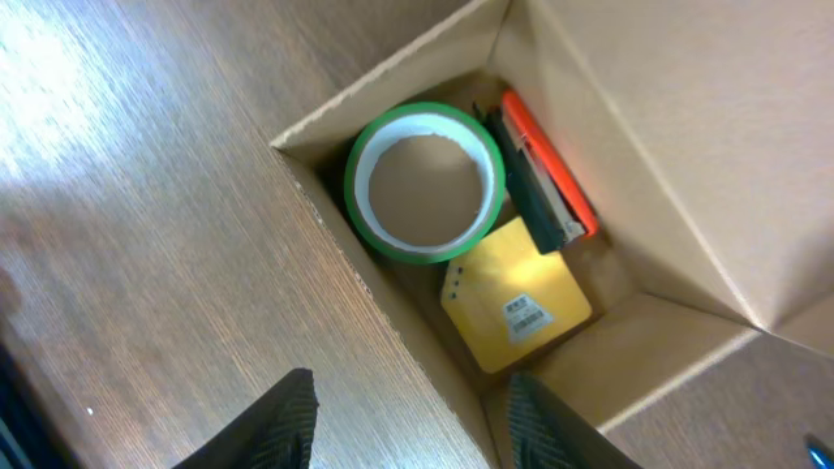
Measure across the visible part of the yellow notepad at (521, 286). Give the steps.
True size ≈ 7.8 cm
Edge pixels: (457, 325), (563, 261)
Size in the image = √((563 − 457)² + (325 − 261)²) = 124 px
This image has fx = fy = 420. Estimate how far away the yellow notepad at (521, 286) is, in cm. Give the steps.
Depth = focal length × true size / size in the image = 420 × 7.8 / 124 = 26.4 cm
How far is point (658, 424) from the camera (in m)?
0.285
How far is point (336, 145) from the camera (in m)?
0.234
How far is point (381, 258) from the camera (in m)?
0.272
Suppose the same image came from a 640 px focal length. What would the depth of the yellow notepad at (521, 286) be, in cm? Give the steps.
Depth = focal length × true size / size in the image = 640 × 7.8 / 124 = 40.3 cm
